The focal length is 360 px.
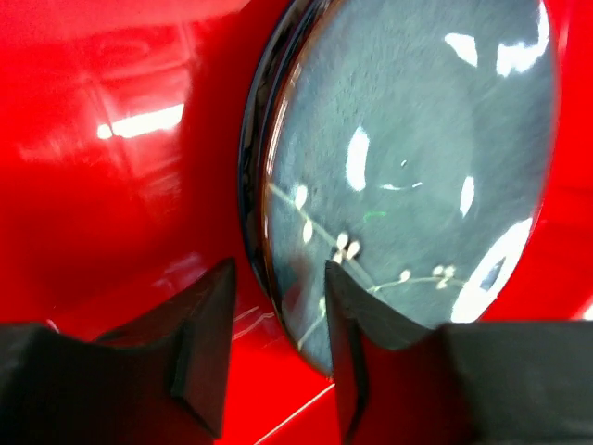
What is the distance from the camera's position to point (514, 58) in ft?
0.62

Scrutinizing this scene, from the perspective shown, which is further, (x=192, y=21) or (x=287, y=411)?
(x=287, y=411)

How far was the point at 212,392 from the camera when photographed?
0.347 feet

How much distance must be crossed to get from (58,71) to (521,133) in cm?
23.2

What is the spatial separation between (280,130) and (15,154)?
85 millimetres

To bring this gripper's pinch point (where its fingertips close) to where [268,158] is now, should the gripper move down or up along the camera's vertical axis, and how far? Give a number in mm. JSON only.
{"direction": "up", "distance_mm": 41}

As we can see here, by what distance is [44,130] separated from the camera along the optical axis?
118 mm

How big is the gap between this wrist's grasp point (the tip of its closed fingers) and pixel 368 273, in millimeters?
57

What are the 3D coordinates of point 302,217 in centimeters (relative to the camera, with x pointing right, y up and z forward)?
(0.1, 0.2, 14.6)

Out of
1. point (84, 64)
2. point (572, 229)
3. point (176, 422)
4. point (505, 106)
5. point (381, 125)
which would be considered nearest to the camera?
point (176, 422)

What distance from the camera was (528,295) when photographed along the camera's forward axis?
28.7 cm

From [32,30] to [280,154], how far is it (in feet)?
0.28

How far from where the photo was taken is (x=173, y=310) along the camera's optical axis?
9.1 cm

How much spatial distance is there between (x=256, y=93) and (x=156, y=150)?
0.04 meters

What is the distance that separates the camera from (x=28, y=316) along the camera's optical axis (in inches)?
4.97

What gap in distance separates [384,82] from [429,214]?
0.08m

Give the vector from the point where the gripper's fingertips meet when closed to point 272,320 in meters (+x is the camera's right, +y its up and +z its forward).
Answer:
(-0.008, -0.034, 0.047)

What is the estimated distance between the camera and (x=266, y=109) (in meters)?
0.13

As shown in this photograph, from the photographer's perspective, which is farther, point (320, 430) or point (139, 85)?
point (320, 430)

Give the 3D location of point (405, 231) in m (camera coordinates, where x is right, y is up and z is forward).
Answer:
(0.057, -0.005, 0.197)

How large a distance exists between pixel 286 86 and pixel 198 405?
0.324ft

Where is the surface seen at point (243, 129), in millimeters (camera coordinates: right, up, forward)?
(-21, 35, 135)

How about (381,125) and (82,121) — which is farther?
(381,125)

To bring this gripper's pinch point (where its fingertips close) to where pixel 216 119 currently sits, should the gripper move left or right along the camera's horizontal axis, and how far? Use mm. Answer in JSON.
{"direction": "left", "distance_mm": 28}

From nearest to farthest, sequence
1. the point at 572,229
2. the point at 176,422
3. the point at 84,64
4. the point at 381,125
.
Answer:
the point at 176,422, the point at 84,64, the point at 381,125, the point at 572,229

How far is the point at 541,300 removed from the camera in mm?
280

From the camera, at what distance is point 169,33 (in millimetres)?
132
